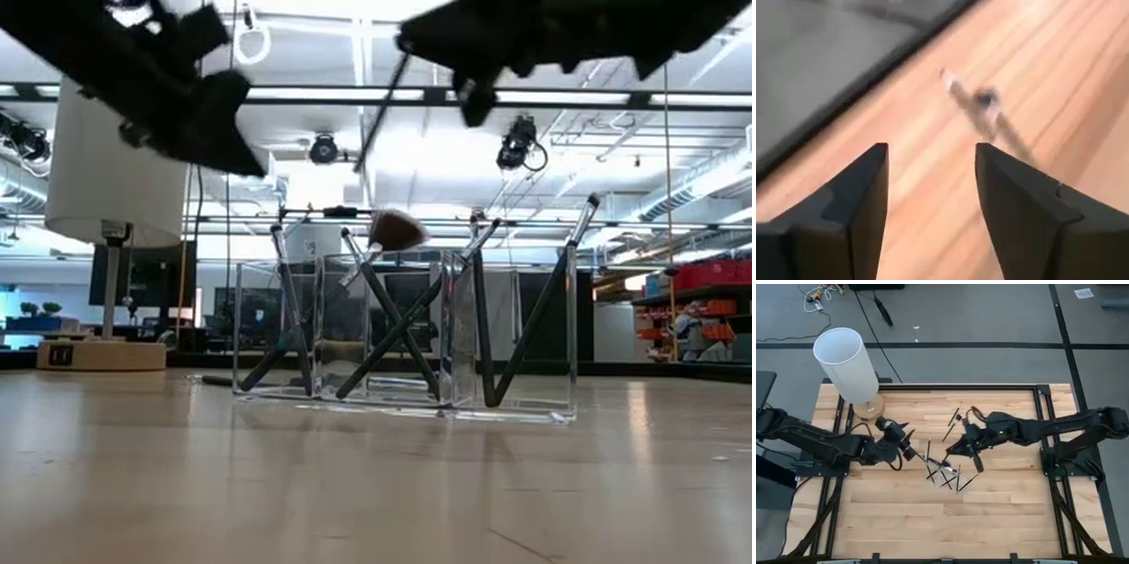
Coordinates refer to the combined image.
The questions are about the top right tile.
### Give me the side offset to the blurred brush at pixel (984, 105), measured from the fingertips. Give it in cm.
Right by 8.3 centimetres.

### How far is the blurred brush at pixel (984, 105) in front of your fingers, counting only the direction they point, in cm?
26.7 centimetres.

